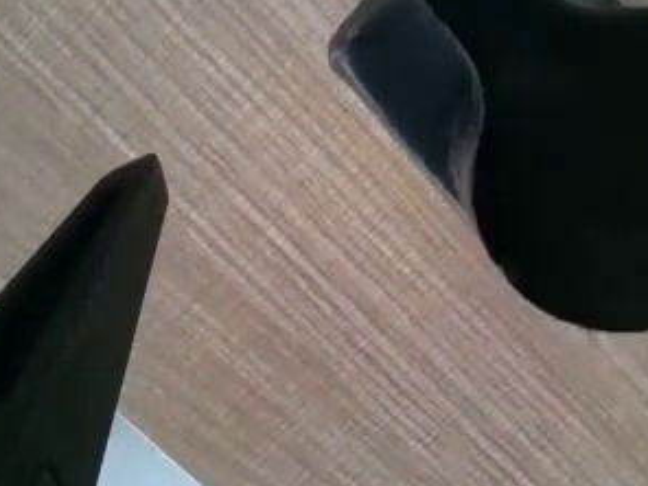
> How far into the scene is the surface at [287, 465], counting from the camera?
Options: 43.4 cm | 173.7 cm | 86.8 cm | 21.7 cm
21.7 cm
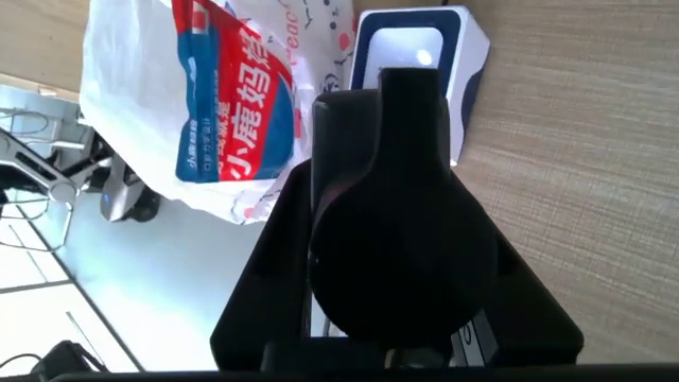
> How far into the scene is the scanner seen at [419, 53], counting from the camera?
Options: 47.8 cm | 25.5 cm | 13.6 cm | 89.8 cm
25.5 cm
